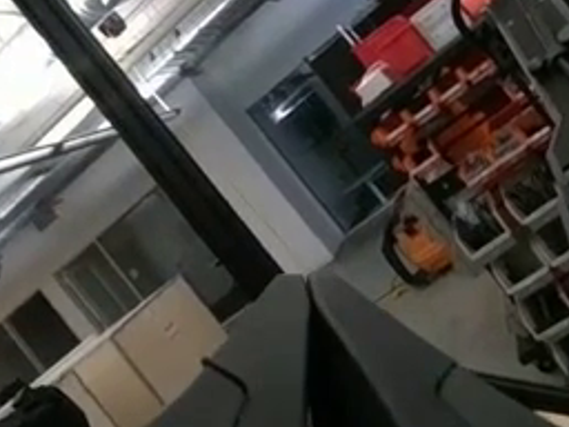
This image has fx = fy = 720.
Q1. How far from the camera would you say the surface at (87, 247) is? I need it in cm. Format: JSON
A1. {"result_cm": 493.4}

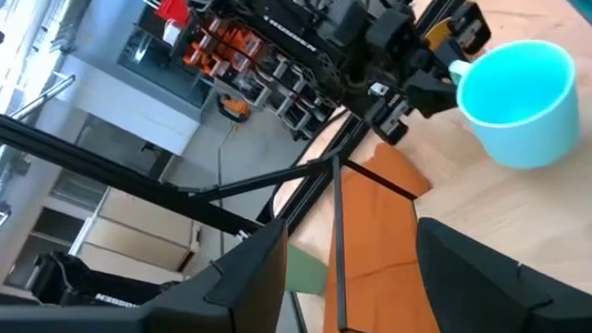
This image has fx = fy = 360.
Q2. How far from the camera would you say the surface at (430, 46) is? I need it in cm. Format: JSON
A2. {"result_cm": 42.0}

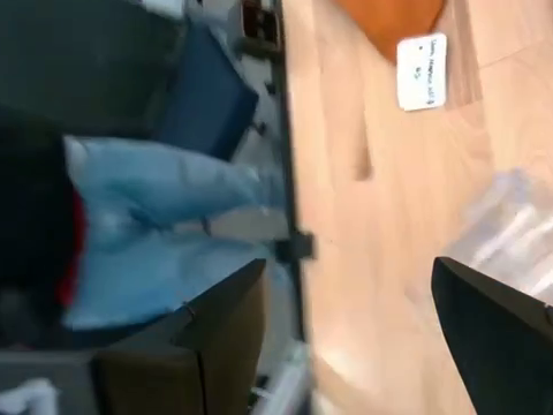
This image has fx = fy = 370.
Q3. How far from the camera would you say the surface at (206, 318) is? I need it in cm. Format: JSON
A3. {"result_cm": 6.9}

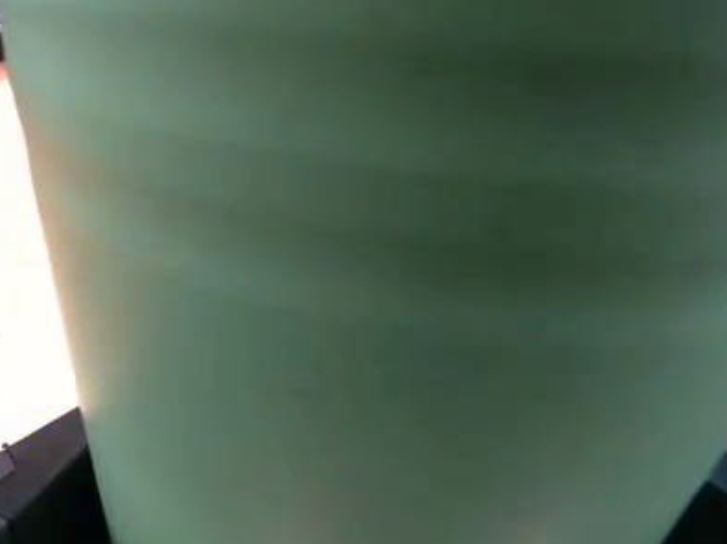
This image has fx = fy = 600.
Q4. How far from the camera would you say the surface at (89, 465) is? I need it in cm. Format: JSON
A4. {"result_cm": 6.7}

